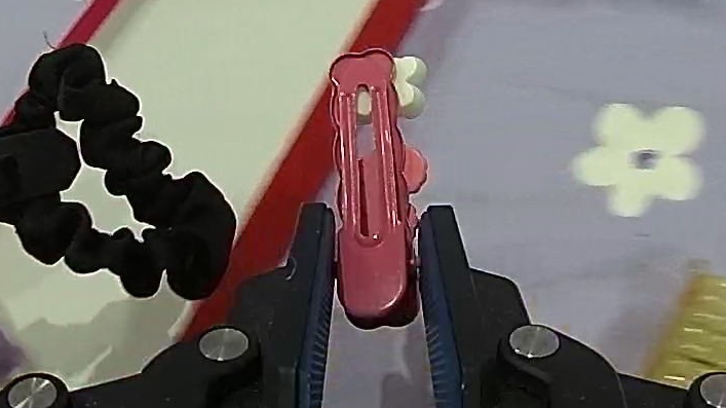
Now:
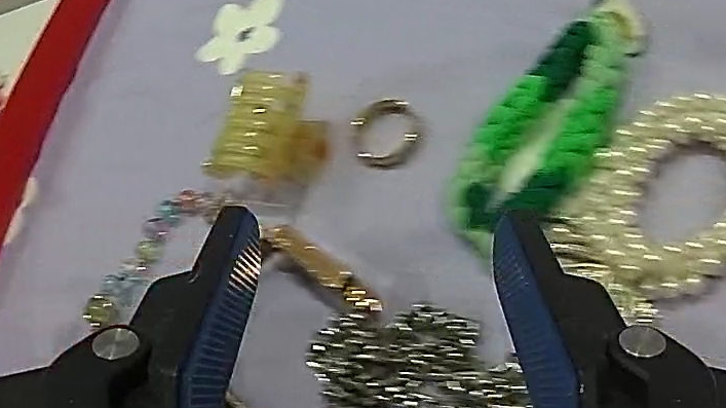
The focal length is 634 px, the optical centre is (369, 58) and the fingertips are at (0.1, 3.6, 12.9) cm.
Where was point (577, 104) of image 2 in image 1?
out of view
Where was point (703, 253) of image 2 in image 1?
out of view
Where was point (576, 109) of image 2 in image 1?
out of view
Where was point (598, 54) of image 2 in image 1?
out of view
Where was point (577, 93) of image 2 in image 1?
out of view
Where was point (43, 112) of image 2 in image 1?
[328, 169]
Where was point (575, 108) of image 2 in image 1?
out of view
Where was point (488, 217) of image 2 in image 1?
out of view
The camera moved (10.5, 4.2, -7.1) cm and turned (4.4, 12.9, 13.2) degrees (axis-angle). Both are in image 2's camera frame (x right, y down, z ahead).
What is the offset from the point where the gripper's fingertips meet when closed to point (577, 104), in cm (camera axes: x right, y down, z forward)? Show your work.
Same point in image 1: out of view, so can't triangulate
Depth by eye: about 18.1 cm
Right of the camera: about 6.2 cm
Down from the camera: about 1.4 cm
Offset = (right, down, depth) - fingertips = (6.2, 1.4, 18.1) - (0.1, 3.6, 12.9) = (6.1, -2.2, 5.2) cm
Between the fingers? no
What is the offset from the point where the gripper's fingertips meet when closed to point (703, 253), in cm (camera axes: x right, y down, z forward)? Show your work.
Same point in image 1: out of view, so can't triangulate
Depth by eye: about 14.1 cm
Right of the camera: about 8.6 cm
Down from the camera: about 5.0 cm
Offset = (right, down, depth) - fingertips = (8.6, 5.0, 14.1) - (0.1, 3.6, 12.9) = (8.5, 1.4, 1.2) cm
Between the fingers? no
